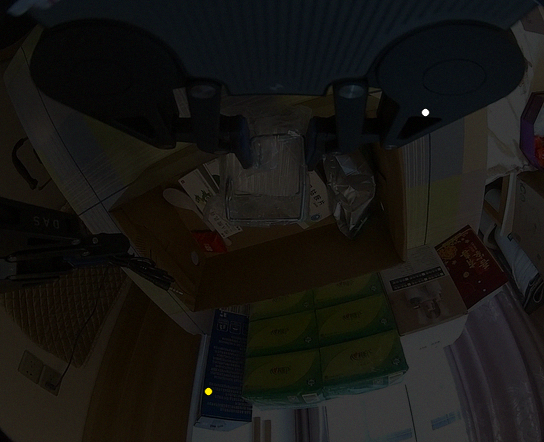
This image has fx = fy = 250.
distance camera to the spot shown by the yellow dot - 12.8 in
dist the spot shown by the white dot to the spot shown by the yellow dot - 17.1 in
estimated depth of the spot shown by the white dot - 2.5 in
